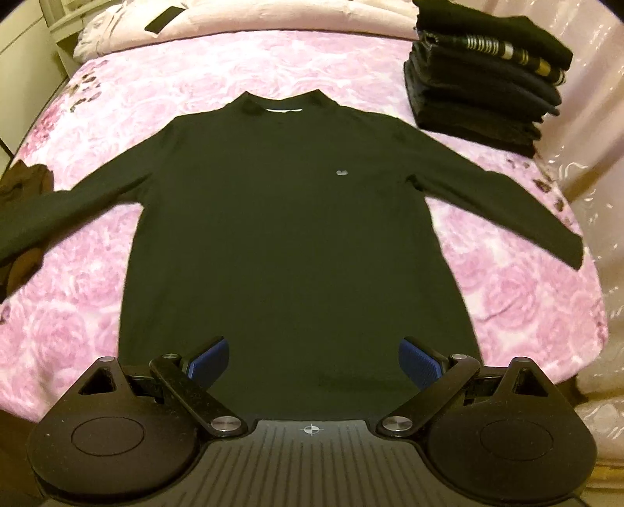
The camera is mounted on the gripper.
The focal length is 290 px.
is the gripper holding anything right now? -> No, its jaws are open with nothing held between them.
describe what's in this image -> A dark long-sleeved top is spread out flat on a pink floral surface, with a stack of folded dark clothes at the upper right and a two-jawed gripper in the foreground.
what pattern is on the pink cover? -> It has a floral pattern that looks like roses.
Is distance camera to the surface at [358, 206] smaller than 1000 mm? Format: JSON -> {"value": true}
what is distance between the dark long-sleeved sweater at [296, 241] and the surface at [152, 319]
Give it in millimeters. Format: JSON -> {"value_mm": 221}
